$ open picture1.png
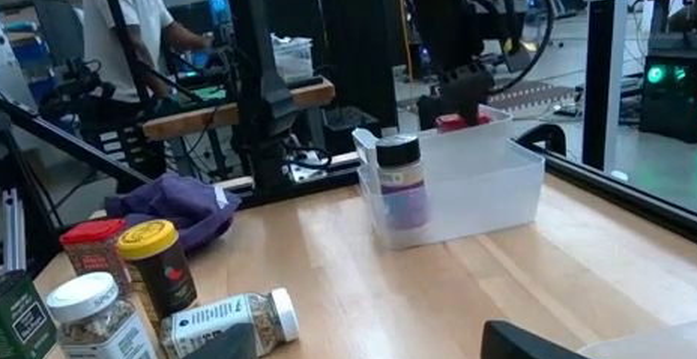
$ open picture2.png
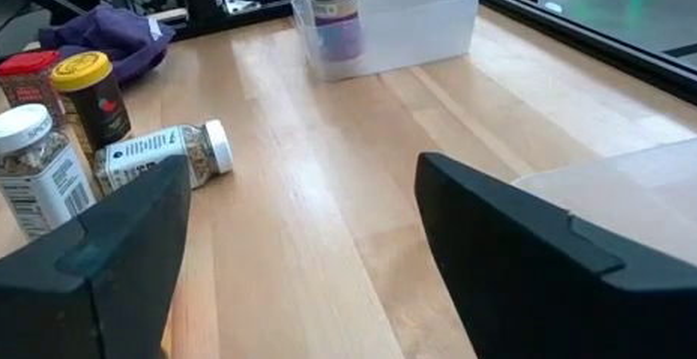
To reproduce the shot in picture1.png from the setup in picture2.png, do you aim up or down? up
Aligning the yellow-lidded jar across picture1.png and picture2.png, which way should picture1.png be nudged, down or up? up
